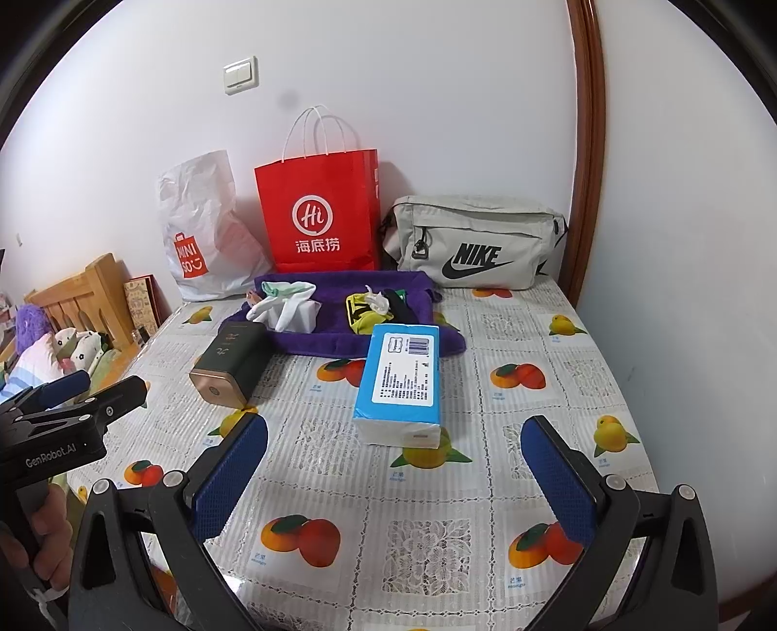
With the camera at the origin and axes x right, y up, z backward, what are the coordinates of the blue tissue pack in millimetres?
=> (3, -73, -309)
